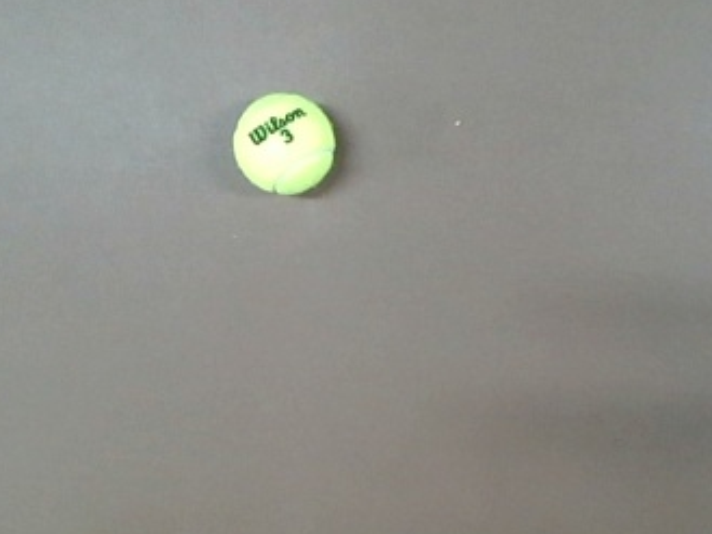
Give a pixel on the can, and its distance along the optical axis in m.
I don't see the can anywhere in the frame.
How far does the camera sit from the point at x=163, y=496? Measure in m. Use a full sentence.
The camera depth at the point at x=163, y=496 is 0.648 meters.
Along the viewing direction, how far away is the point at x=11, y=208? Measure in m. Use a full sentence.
The camera depth at the point at x=11, y=208 is 0.632 meters.
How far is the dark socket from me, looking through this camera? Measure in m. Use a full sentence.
This photo doesn't show any dark socket.
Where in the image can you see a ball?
x=286, y=143
